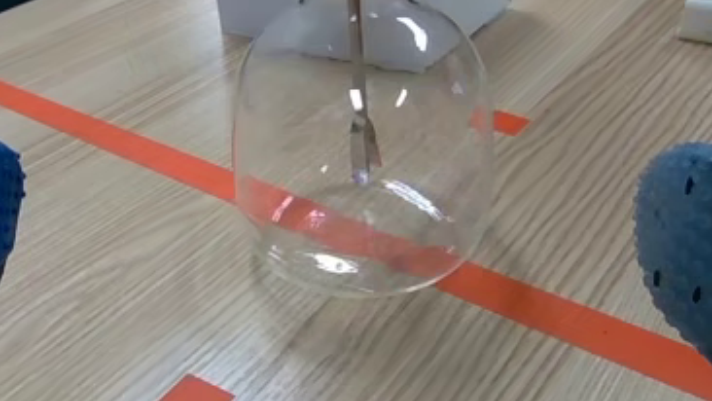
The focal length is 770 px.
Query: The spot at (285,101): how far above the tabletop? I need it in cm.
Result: 8.2
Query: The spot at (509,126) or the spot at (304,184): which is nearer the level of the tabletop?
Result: spot at (509,126)
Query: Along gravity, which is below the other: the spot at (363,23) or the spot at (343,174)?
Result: spot at (343,174)
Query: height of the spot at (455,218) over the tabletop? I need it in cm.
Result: 4.3
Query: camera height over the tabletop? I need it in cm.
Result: 18.7
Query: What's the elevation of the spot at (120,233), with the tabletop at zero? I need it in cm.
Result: 0.0
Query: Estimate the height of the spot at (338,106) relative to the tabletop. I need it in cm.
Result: 8.2
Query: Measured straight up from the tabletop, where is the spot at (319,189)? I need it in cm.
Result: 5.9
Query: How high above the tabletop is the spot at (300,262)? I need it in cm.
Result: 2.8
